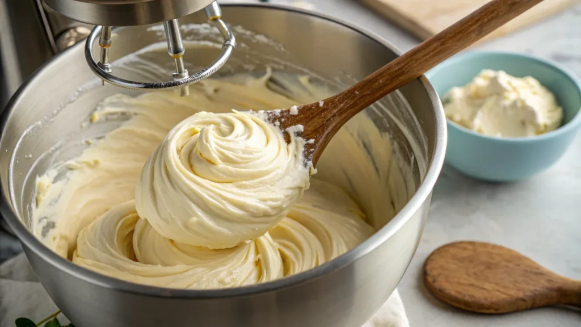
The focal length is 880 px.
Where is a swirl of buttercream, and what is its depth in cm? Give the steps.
Pixel: (220, 180)
Endpoints: (135, 203), (303, 158)
Span in pixels = √((303 − 135)² + (203 − 158)²) = 174 px
Real span ≈ 9.0 cm
Distance from the camera = focal length × real span ÷ span in pixels = 880 × 9.0 ÷ 174 = 45.5 cm
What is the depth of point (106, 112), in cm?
52.1
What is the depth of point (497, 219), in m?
0.543
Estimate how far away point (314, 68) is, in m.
0.520
